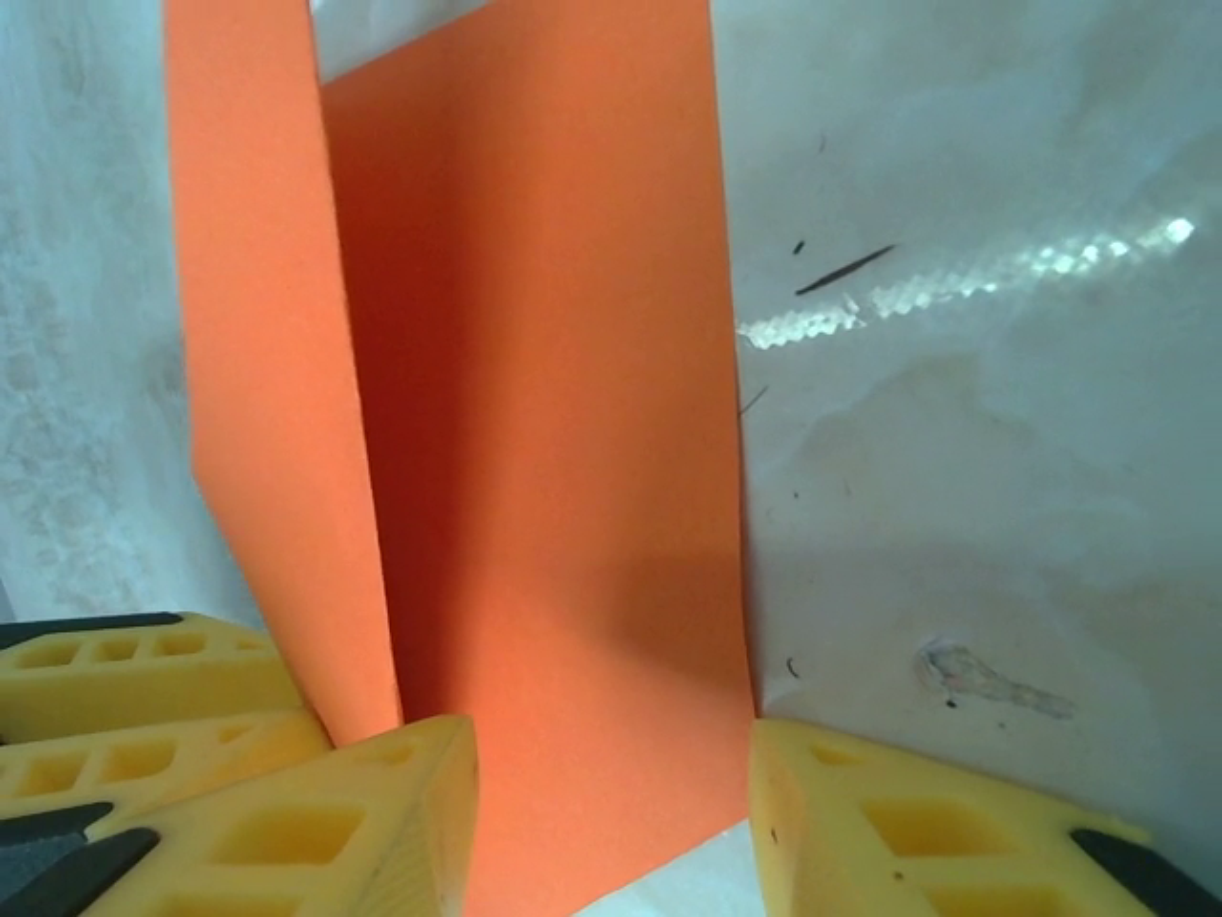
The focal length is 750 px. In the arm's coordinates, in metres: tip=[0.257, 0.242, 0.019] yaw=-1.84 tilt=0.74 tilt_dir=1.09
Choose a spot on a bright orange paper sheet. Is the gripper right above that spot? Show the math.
Bright orange paper sheet: at (527, 172)
Spot straight below the gripper: (652, 723)
Offset right in the image ≈ -0.020 m
Offset up in the image ≈ 0.068 m
Image right, in the arm's axes = (cos(yaw), sin(yaw)) = (cos(-1.84), sin(-1.84)) = (-0.266, -0.964)
Image up, in the arm's axes = (-sin(yaw), cos(yaw)) = (0.964, -0.266)
Move = offset right · image right + offset up · image up = -0.020 · (-0.266, -0.964) + 0.068 · (0.964, -0.266) = (0.071, 0.001) m
New position = tip + move = (0.257, 0.242) + (0.071, 0.001) = (0.328, 0.243) m
Distance to move = √(0.071² + 0.001²) = 0.071 m
Lined up (within 0.02 m)? 0.071 ≥ 0.02, so no
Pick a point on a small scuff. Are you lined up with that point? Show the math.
Small scuff: at (951, 667)
Spot straight below the gripper: (652, 723)
Offset right in the image ≈ 0.035 m
Offset up in the image ≈ 0.021 m
Image right, in the arm's axes = (cos(yaw), sin(yaw)) = (cos(-1.84), sin(-1.84)) = (-0.266, -0.964)
Image up, in the arm's axes = (-sin(yaw), cos(yaw)) = (0.964, -0.266)
Move = offset right · image right + offset up · image up = 0.035 · (-0.266, -0.964) + 0.021 · (0.964, -0.266) = (0.011, -0.039) m
New position = tip + move = (0.257, 0.242) + (0.011, -0.039) = (0.268, 0.203) m
Distance to move = √(0.011² + (-0.039)²) = 0.041 m
Lined up (within 0.02 m)? 0.041 ≥ 0.02, so no
